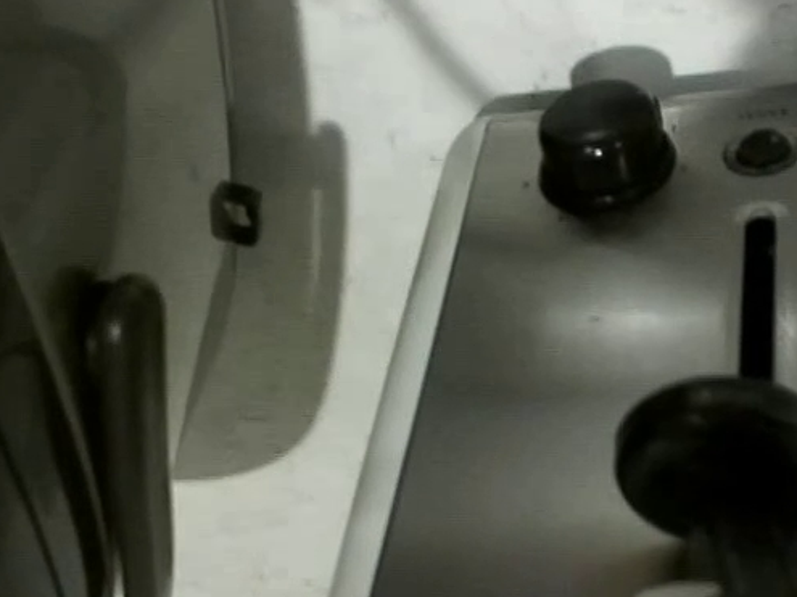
The black dial is roughly 2.7 centimetres across.
The black dial has a depth from the camera of 23.7 centimetres.
Relative to the camera, the black round lever knob sits at a depth of 16.5 centimetres.
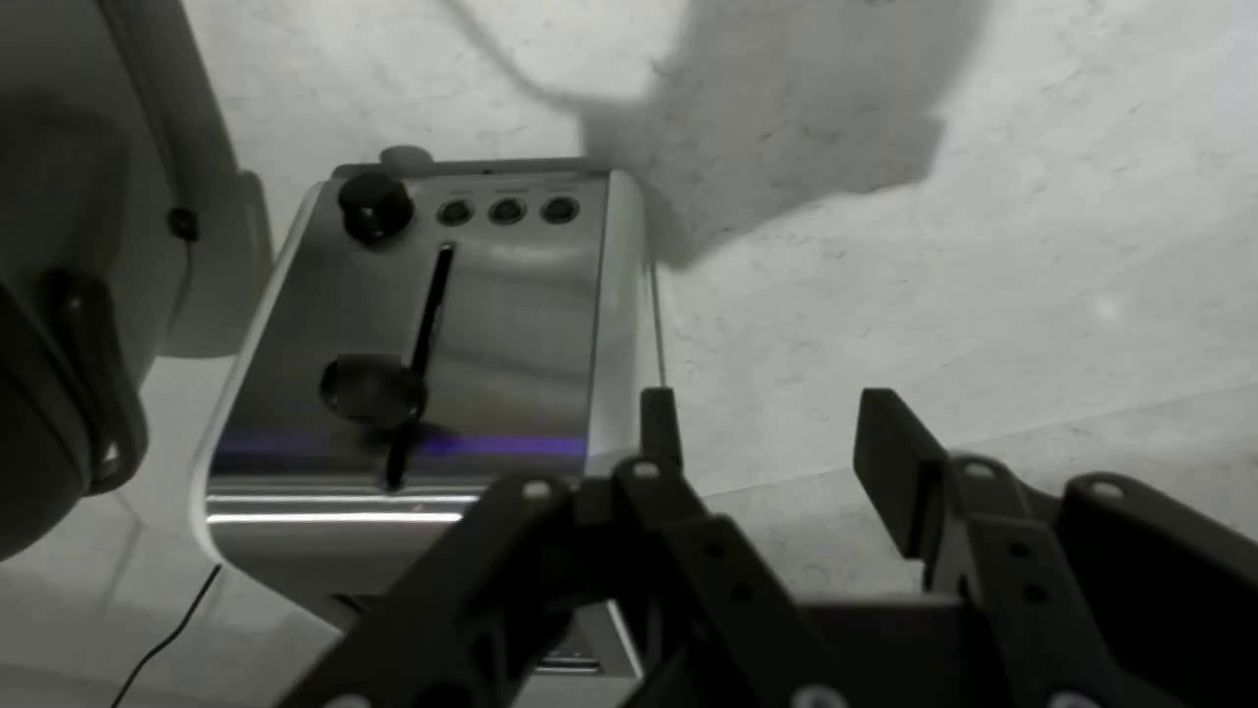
The dial is roughly 2.8 centimetres across.
The black lever has a depth from the camera of 22.0 centimetres.
Relative to the camera, the dial sits at a depth of 28.6 centimetres.
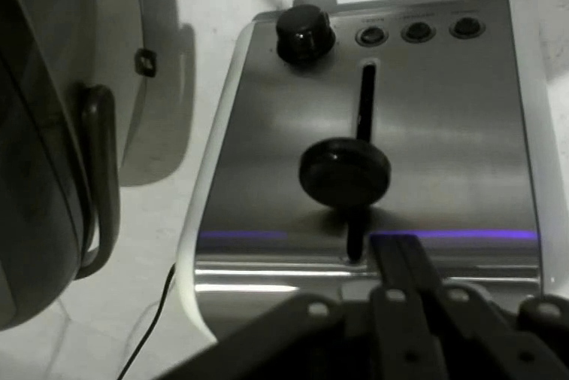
The black dial has a depth from the camera of 25.8 centimetres.
Relative to the camera, the narrow slit sits at a depth of 25.1 centimetres.
